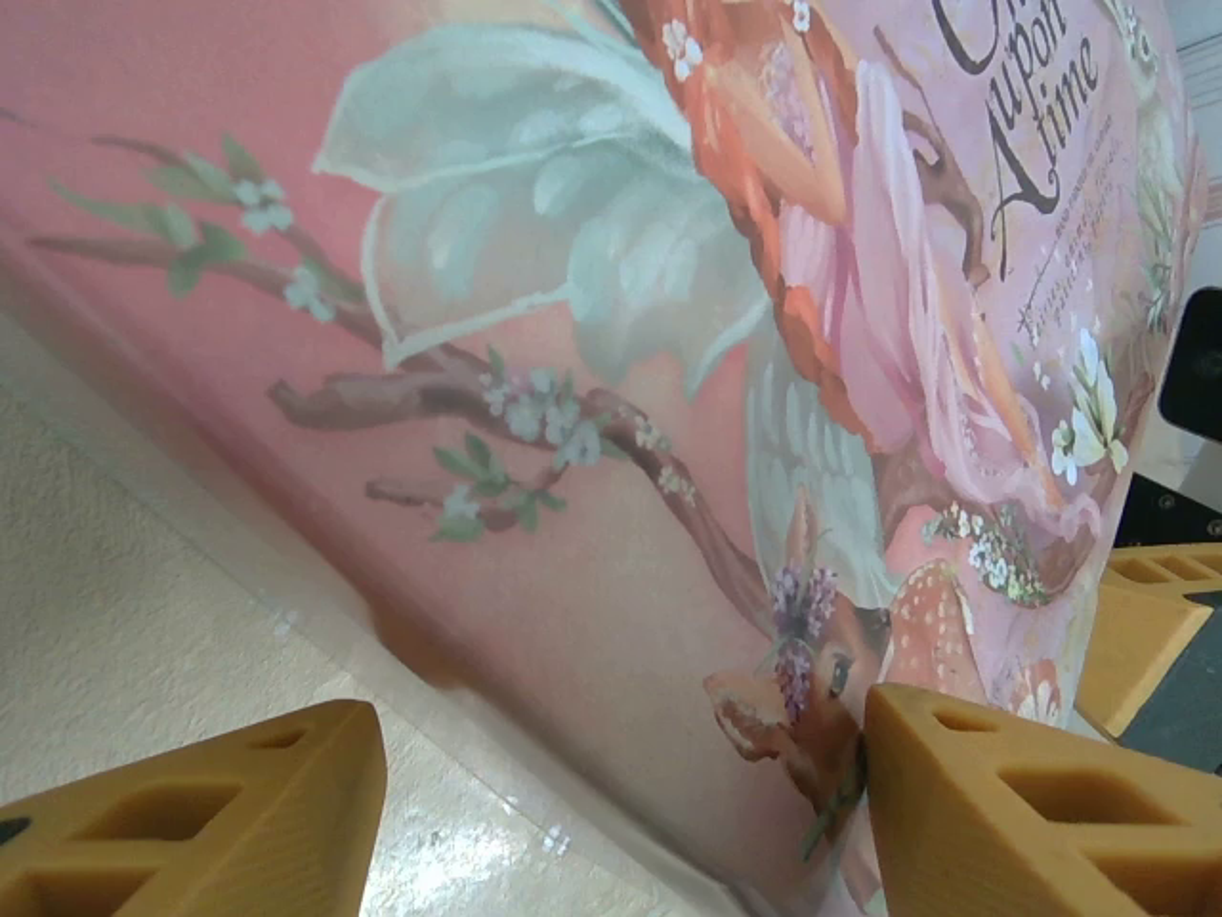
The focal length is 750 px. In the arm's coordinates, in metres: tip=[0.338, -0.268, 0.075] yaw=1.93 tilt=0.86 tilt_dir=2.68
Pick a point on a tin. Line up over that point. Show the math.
Tin: pixel (631, 383)
Spot straight below the gripper: (609, 725)
Gap right in the picture ≈ -0.017 m, after correcting for the viewing angle (in raw pixels, the point is right of the landing spot)
Gap up in the picture ≈ 0.038 m
Picture right, in the arm's axes = (cos(yaw), sin(yaw)) = (cos(1.93), sin(1.93)) = (-0.352, 0.936)
Picture up, in the arm's axes = (-sin(yaw), cos(yaw)) = (-0.936, -0.352)
Move = gap right × picture right + gap up × picture up = -0.017 × (-0.352, 0.936) + 0.038 × (-0.936, -0.352) = (-0.030, -0.029) m
Target = tip + move = (0.338, -0.268) + (-0.030, -0.029) = (0.308, -0.297) m
Length of the move = √((-0.030)² + (-0.029)²) = 0.042 m
Lined up already (within 0.02 m)? 0.042 ≥ 0.02, so no
